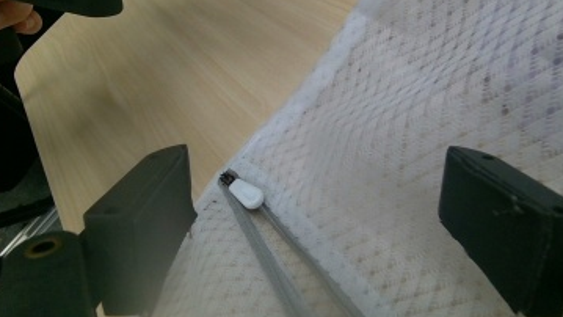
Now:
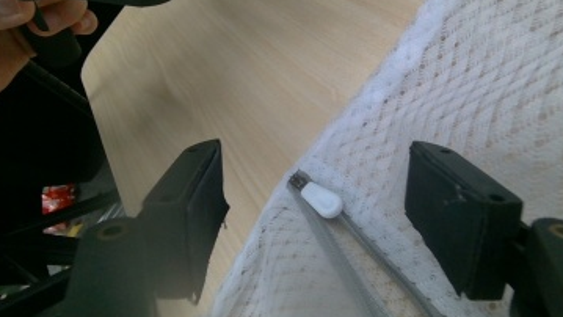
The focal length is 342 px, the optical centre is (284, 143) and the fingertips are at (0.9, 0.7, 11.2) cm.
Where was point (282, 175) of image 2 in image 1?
[214, 173]
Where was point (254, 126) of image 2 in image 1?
[192, 130]
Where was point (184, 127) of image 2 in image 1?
[125, 132]
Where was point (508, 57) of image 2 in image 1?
[393, 82]
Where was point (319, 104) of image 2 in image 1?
[250, 113]
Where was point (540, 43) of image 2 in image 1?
[412, 73]
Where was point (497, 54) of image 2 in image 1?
[386, 79]
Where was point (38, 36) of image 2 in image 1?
out of view
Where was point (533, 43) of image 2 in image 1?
[409, 72]
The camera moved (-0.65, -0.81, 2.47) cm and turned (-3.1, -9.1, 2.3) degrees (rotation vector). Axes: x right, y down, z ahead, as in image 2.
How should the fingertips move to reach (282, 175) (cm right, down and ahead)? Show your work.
Match in image 1: (214, 173)
Lens distortion: small
Corrected for the turn = (214, 173) rotated by (3.1, 9.1, -2.3) degrees = (270, 156)
Disparity in y = 156 - 175 = -19 px
Pixels from centre = 156 - 143 = 13 px
Depth = (focal length * move down - pixels from centre * move ahead) / disparity = (342 * (-0.81) - 13 * 2.47) / (-19) = (-277.02 - 32.11) / (-19) = -309.13 / (-19) = 16.3 cm
Right of the camera = (x - centre x) * depth / focal length = (282 - 284) * 16.3 / 342 = -0.1 cm
Down from the camera = (y - centre y) * depth / focal length = (175 - 143) * 16.3 / 342 = 1.5 cm
From the fingertips = (right, down, depth) - fingertips = (-0.1, 1.5, 16.3) - (0.9, 0.7, 11.2) = (-1.0, 0.8, 5.1) cm
Between the fingers? no
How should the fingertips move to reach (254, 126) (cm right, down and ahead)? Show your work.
Match in image 1: (192, 130)
Lens distortion: small
Corrected for the turn = (192, 130) rotated by (3.1, 9.1, -2.3) degrees = (247, 115)
Disparity in y = 115 - 126 = -11 px
Pixels from centre = 115 - 143 = -28 px
Depth = (focal length * move down - pixels from centre * move ahead) / disparity = (342 * (-0.81) - (-28) * 2.47) / (-11) = (-277.02 - (-69.16)) / (-11) = -207.86 / (-11) = 18.9 cm
Right of the camera = (x - centre x) * depth / focal length = (254 - 284) * 18.9 / 342 = -1.7 cm
Down from the camera = (y - centre y) * depth / focal length = (126 - 143) * 18.9 / 342 = -0.9 cm
From the fingertips = (right, down, depth) - fingertips = (-1.7, -0.9, 18.9) - (0.9, 0.7, 11.2) = (-2.6, -1.6, 7.7) cm
Between the fingers? no
